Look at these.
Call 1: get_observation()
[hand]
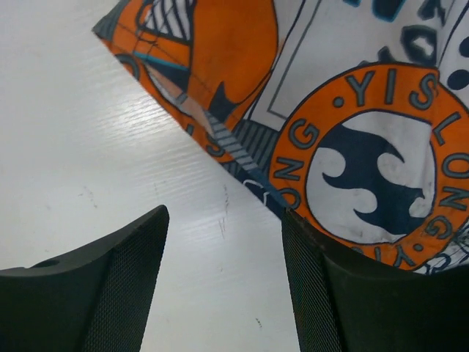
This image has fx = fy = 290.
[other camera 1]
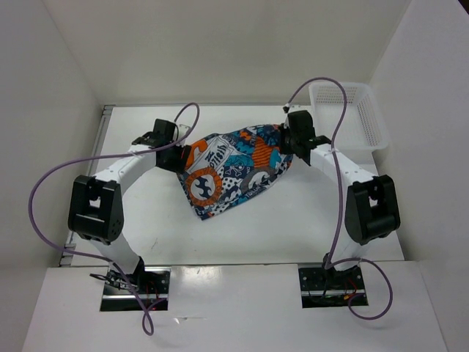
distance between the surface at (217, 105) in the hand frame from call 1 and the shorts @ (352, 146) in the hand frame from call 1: 95 mm
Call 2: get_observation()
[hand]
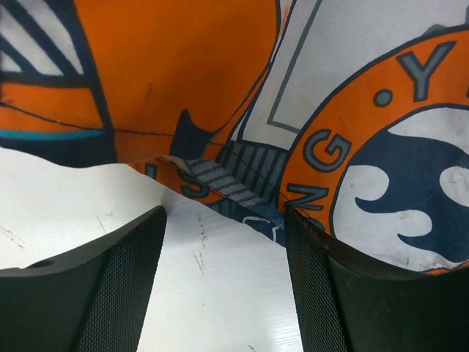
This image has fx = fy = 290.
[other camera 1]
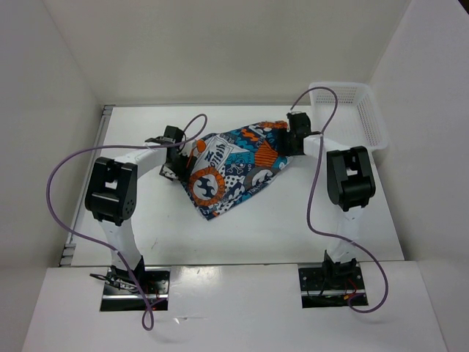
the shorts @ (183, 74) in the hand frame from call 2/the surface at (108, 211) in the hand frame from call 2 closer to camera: the shorts @ (183, 74) in the hand frame from call 2
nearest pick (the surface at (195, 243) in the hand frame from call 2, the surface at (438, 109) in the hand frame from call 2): the surface at (438, 109) in the hand frame from call 2
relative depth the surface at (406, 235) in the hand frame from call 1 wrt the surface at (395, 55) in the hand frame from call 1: 39 mm
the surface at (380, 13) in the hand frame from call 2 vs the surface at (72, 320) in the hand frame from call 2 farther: the surface at (380, 13) in the hand frame from call 2
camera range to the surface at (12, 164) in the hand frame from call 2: 140 mm
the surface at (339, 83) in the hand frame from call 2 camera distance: 111 mm
